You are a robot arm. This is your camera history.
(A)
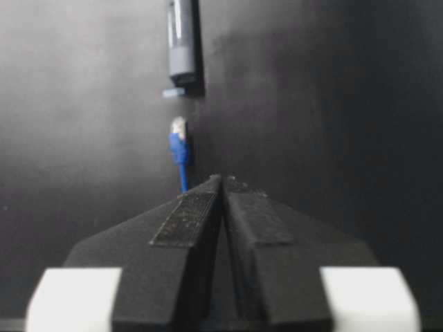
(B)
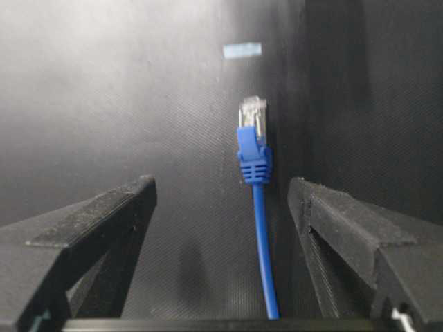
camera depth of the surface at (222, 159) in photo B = 194 mm
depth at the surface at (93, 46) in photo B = 213 mm
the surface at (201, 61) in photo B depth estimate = 205 mm
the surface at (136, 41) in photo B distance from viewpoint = 211 mm
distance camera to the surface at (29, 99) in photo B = 210 mm
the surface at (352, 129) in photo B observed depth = 189 mm
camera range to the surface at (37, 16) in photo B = 220 mm
